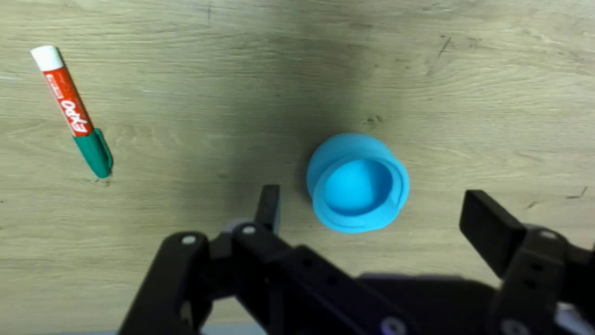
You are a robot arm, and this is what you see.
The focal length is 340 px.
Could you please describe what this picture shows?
A black gripper is above a light wood-grain surface on which there are a round blue container-like object and an Expo marker with a red label, a white end and a green cap.

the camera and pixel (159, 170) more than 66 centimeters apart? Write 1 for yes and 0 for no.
0

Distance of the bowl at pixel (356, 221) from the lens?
36.7 centimeters

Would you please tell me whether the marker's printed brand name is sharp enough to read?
Yes, the brand name on the marker is readable.

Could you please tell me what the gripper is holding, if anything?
The gripper doesn't appear to be holding anything; its jaws are open.

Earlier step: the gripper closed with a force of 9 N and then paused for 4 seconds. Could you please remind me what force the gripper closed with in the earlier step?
The gripper closed with a force of 9 N.

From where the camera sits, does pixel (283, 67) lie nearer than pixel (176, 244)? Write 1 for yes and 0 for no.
0

